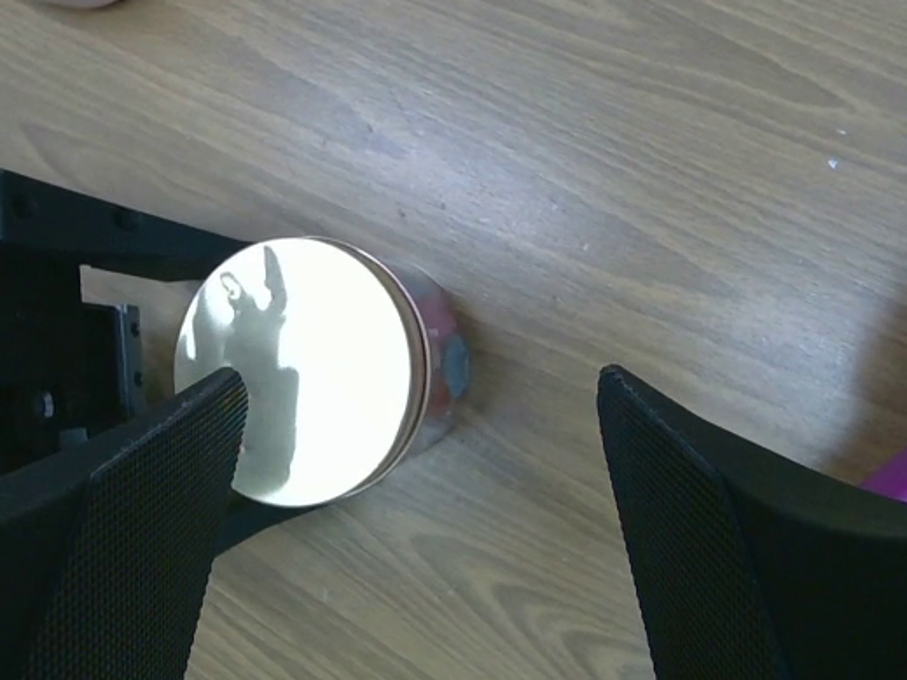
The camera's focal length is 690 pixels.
Euclidean distance to the metal lid from fingertips: 6.3 centimeters
